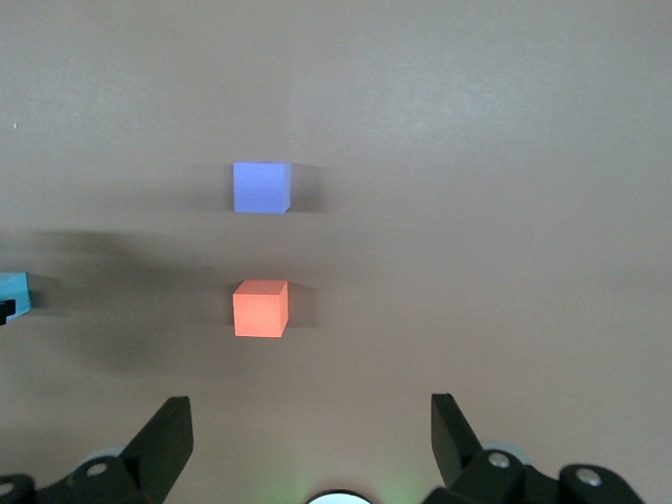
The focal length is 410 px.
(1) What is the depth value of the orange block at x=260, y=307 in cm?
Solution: 53.1
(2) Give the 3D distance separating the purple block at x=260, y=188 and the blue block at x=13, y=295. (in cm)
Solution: 40.4
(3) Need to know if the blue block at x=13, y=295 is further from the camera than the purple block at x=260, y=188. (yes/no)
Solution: Yes.
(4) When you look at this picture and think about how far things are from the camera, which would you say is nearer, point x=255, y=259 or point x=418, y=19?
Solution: point x=418, y=19
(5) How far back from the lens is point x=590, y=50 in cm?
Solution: 48.9
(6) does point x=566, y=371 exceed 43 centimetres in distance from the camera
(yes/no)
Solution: Yes.
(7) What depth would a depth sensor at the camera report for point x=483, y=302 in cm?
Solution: 57.9
